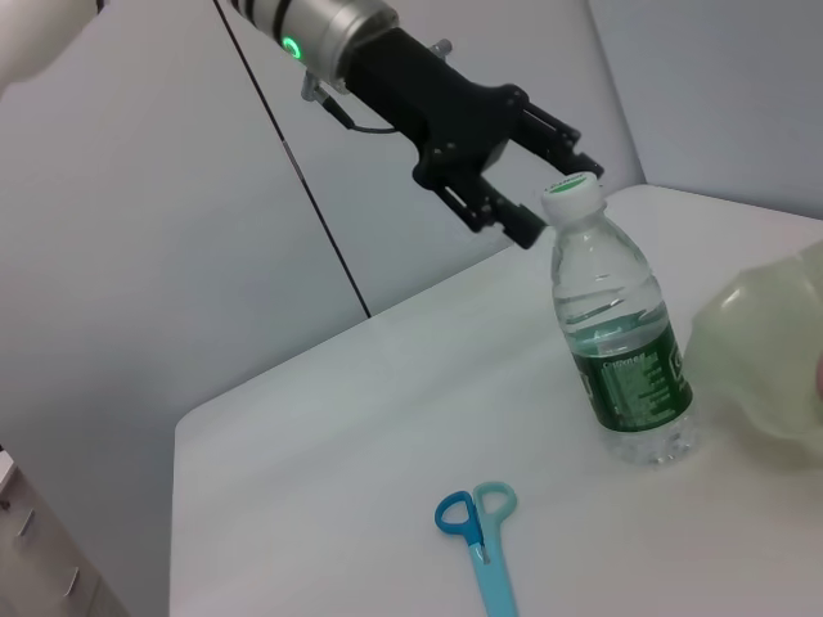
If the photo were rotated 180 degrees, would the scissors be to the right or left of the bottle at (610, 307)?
right
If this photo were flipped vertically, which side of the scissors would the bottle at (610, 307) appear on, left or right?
right
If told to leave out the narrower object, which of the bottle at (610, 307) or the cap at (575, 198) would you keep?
the bottle
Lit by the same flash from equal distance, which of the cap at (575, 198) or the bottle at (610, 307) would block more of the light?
the bottle
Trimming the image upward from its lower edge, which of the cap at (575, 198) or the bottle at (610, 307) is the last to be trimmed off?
the cap
